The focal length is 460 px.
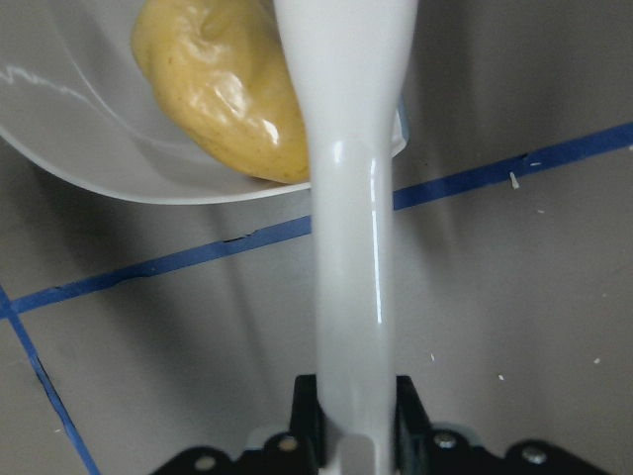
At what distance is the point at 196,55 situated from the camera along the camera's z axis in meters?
0.165

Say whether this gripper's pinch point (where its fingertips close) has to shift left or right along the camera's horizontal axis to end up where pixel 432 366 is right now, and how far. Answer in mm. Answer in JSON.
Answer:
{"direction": "right", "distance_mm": 51}

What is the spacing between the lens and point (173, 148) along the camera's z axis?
242 millimetres

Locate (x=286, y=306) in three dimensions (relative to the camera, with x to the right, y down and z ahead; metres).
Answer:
(-0.018, 0.038, 0.263)

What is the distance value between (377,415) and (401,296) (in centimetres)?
11.8

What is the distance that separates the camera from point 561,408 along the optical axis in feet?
0.801

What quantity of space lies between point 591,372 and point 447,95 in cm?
15.9

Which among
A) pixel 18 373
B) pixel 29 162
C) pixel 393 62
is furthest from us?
pixel 18 373

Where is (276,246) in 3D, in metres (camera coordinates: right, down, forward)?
(-0.023, 0.004, 0.253)

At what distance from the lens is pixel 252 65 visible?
0.164m

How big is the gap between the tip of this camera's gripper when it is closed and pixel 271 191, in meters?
0.091

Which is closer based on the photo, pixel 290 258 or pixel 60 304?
pixel 290 258

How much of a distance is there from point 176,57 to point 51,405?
0.290 m

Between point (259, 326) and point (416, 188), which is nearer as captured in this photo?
point (416, 188)

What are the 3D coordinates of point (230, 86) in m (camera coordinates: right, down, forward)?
(-0.032, -0.055, 0.167)

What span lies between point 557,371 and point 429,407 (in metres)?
0.071

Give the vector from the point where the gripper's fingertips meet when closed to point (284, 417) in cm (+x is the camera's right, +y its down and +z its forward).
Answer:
(-3.3, 5.4, 12.8)

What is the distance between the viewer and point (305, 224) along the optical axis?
24.5 centimetres

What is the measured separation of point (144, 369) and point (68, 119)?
0.166 metres

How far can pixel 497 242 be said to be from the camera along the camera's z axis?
225mm

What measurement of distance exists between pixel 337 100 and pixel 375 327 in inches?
2.52

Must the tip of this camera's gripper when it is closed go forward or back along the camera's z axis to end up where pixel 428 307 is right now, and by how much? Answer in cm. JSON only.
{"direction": "forward", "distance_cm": 8.3}

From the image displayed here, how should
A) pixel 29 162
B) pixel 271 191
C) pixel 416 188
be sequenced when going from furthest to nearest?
pixel 29 162 > pixel 416 188 > pixel 271 191

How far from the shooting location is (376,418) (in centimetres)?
13.3

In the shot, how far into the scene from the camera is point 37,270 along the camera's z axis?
297 millimetres

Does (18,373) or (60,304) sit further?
(18,373)

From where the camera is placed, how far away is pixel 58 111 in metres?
0.216
